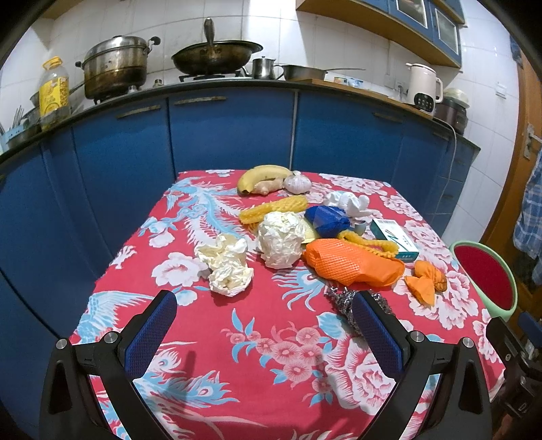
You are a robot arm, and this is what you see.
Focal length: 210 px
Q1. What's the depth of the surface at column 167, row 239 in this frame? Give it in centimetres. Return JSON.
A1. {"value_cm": 28.3}

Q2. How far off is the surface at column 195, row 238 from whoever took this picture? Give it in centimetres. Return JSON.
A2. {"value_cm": 29.0}

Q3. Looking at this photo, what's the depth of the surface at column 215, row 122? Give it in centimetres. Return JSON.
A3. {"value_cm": 54.0}

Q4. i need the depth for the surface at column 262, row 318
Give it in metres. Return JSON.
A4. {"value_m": 0.193}

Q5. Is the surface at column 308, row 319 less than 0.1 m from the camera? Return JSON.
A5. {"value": false}

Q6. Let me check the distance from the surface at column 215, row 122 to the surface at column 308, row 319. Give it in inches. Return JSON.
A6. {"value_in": 22.3}

